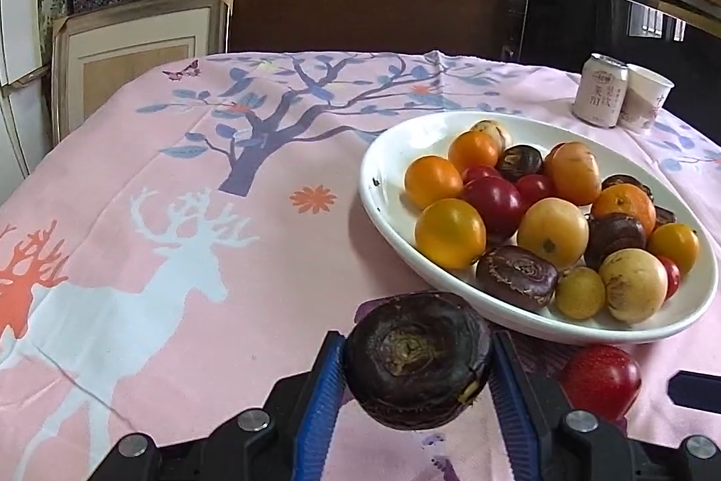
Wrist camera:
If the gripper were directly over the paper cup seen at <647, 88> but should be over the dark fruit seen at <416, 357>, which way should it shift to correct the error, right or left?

left

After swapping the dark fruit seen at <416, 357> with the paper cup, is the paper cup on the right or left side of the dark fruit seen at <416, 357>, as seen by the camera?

left

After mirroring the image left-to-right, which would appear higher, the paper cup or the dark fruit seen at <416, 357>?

the paper cup

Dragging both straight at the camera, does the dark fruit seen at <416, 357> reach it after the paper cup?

no

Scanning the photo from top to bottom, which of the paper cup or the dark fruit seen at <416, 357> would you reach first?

the paper cup

